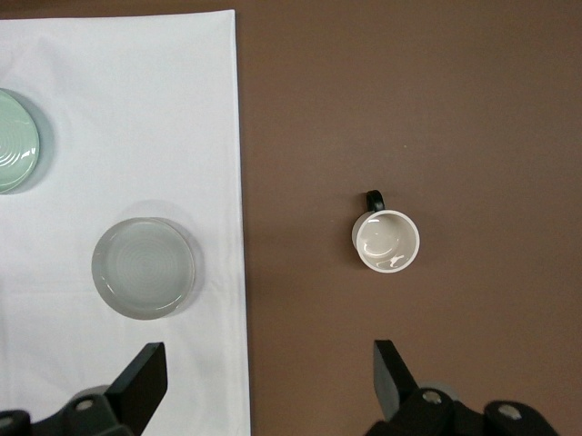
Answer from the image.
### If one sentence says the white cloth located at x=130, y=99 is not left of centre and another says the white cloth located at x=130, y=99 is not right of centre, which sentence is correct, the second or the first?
The second

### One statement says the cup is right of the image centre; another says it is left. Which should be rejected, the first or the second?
The second

